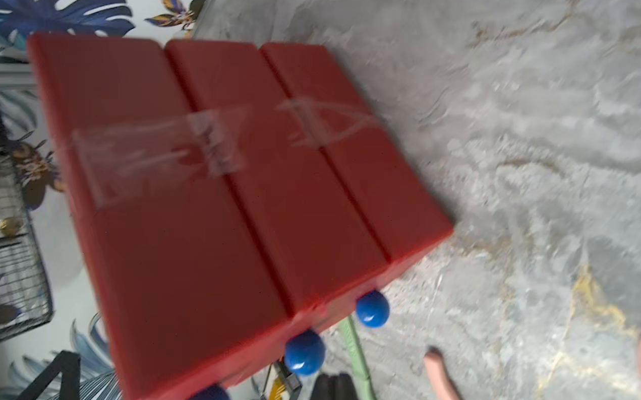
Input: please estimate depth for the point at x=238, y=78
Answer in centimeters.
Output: 24.5
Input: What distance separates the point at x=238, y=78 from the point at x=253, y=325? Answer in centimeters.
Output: 16.1
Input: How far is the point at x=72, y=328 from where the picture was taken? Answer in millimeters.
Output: 601
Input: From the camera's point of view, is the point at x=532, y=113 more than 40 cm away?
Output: No
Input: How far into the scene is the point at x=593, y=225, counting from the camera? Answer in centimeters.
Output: 18.5
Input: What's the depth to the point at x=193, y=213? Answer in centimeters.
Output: 18.0
